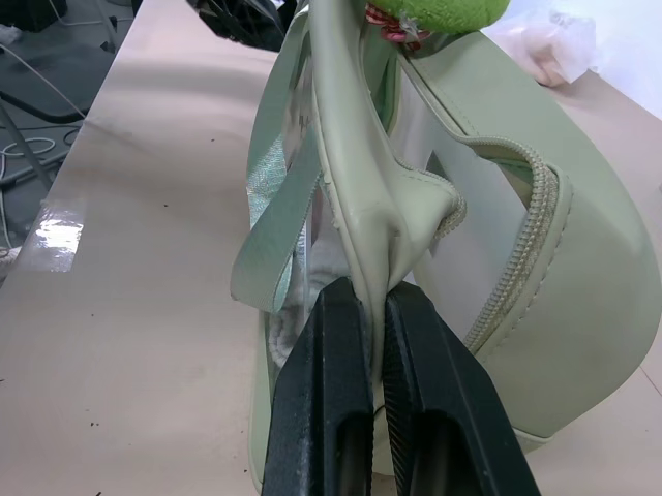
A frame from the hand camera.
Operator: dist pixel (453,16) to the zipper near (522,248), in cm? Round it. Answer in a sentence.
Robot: Taking depth into account, pixel (453,16) and the zipper near (522,248) are 10 cm apart.
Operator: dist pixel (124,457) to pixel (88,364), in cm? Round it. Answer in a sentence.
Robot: Taking depth into account, pixel (124,457) and pixel (88,364) are 5 cm apart.
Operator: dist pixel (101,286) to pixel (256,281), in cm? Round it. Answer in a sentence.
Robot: Taking depth into account, pixel (101,286) and pixel (256,281) are 13 cm apart.
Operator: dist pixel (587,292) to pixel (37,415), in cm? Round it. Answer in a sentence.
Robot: Taking depth into account, pixel (587,292) and pixel (37,415) are 21 cm apart.
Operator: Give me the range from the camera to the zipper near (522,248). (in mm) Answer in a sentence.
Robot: From where the picture was taken, the zipper near (522,248) is about 83 mm away.
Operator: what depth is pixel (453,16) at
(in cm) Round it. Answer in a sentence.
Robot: Pixel (453,16) lies at roughly 14 cm from the camera.
